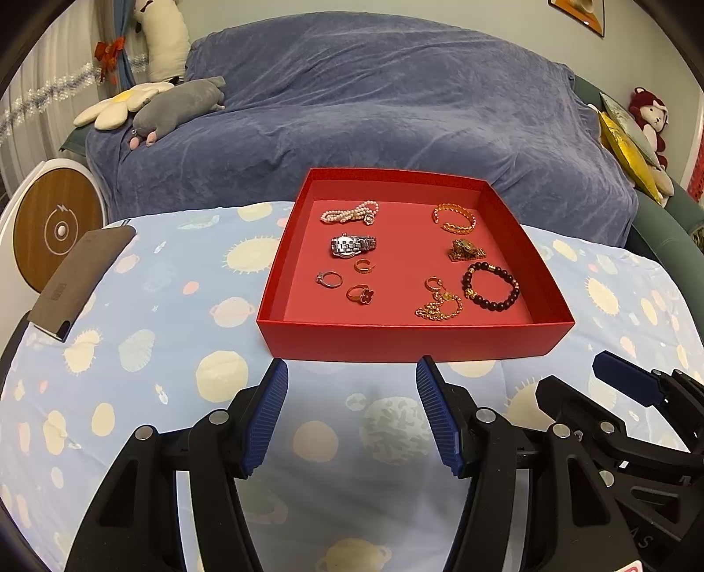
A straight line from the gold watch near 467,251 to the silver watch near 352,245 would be 12.3 cm long.
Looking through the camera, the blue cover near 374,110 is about 73.4 cm away.
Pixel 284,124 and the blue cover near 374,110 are 29.2 cm apart.
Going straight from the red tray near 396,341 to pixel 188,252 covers 26.5 cm.
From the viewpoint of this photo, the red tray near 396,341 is 17.8 cm away.
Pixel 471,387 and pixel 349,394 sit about 9.4 cm from each other.
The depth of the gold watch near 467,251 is 27.3 cm.
